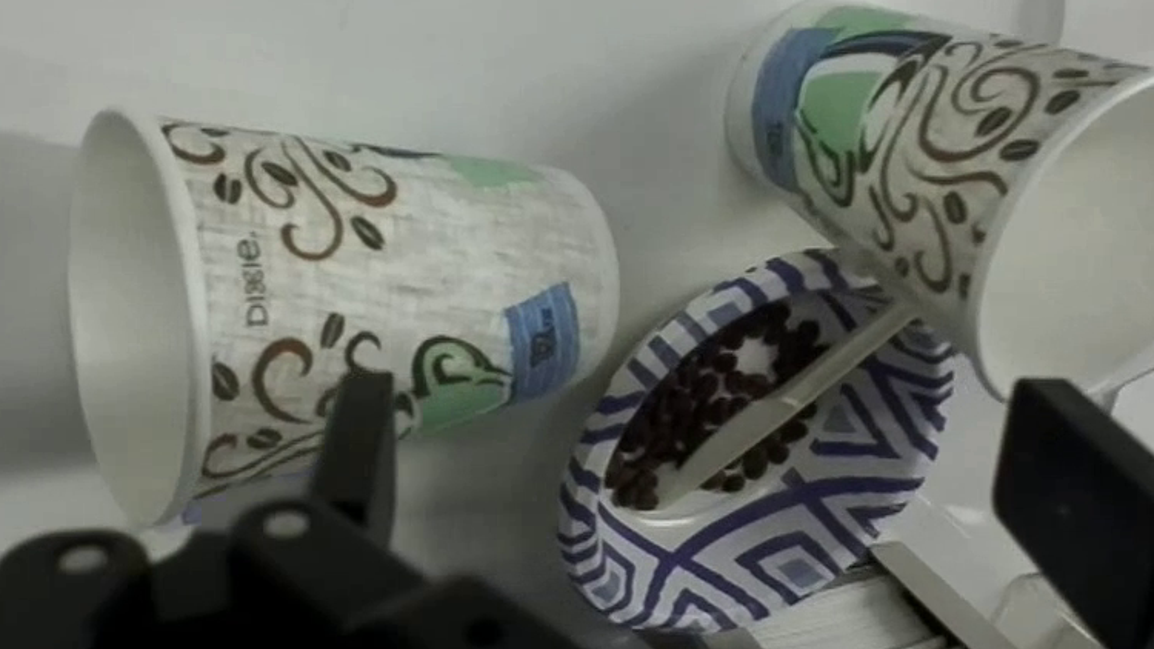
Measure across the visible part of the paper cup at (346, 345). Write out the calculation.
Real span ≈ 12.8 cm
Edges: (71, 309), (583, 376)
Span in pixels = √((583 - 71)² + (376 - 309)²) = 516 px
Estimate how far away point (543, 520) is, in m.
0.393
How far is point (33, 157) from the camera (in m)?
0.261
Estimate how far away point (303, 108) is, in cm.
28.3
